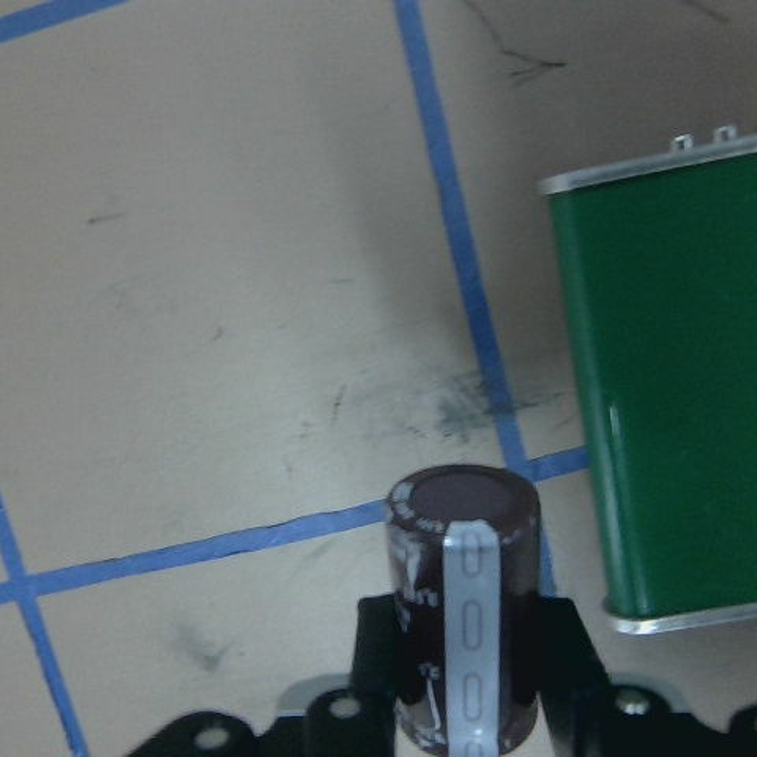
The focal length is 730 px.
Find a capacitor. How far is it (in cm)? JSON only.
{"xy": [461, 521], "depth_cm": 13.6}
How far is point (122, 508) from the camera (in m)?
0.340
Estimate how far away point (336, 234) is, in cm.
31.3
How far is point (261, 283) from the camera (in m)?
0.319
